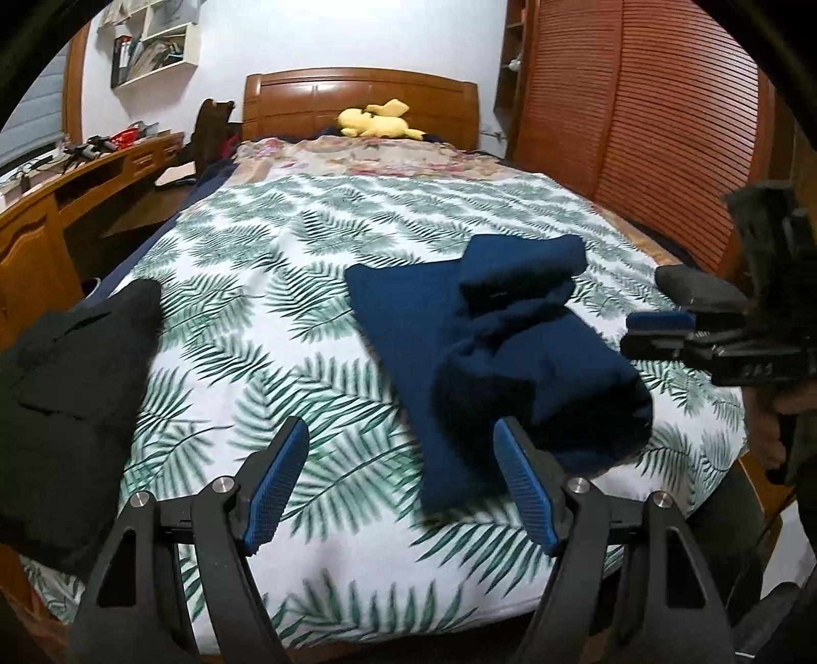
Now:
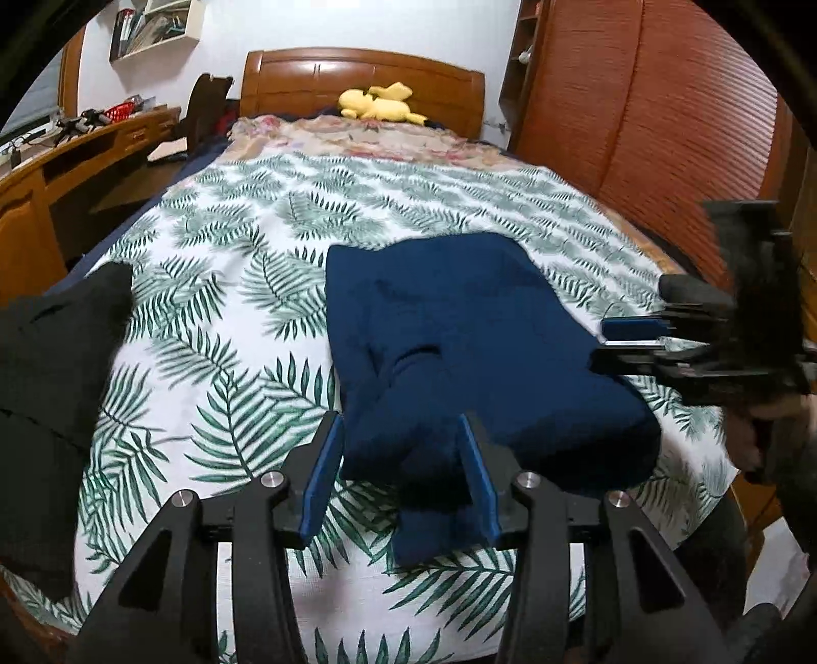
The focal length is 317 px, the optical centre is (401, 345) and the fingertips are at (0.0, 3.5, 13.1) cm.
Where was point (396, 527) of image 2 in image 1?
[421, 488]
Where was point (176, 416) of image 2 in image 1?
[218, 409]
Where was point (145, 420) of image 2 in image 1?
[187, 414]
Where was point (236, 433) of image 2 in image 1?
[273, 421]
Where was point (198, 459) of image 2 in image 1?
[240, 444]
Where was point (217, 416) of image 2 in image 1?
[255, 407]
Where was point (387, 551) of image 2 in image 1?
[413, 509]
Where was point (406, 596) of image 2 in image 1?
[430, 549]
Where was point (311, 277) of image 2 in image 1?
[330, 288]
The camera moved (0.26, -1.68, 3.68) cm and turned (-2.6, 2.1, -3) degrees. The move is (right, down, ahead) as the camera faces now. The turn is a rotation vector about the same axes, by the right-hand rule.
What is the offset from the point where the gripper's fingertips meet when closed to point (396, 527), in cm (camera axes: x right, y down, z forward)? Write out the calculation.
In image 1: (421, 488)
Lens distortion: too large to triangulate
Depth by eye ≈ 15.2 cm
Right of the camera ≈ -0.3 cm
Down from the camera ≈ 9.9 cm
From the fingertips = (right, down, depth) − fingertips = (-0.3, 9.9, 15.2) − (0.0, 3.5, 13.1) = (-0.3, 6.4, 2.1) cm
Between the fingers? no
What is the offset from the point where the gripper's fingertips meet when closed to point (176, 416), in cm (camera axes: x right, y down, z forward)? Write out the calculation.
In image 1: (218, 409)
Lens distortion: too large to triangulate
Depth by eye ≈ 18.1 cm
Right of the camera ≈ -16.1 cm
Down from the camera ≈ 5.0 cm
From the fingertips = (right, down, depth) − fingertips = (-16.1, 5.0, 18.1) − (0.0, 3.5, 13.1) = (-16.1, 1.5, 5.0) cm
Between the fingers? no
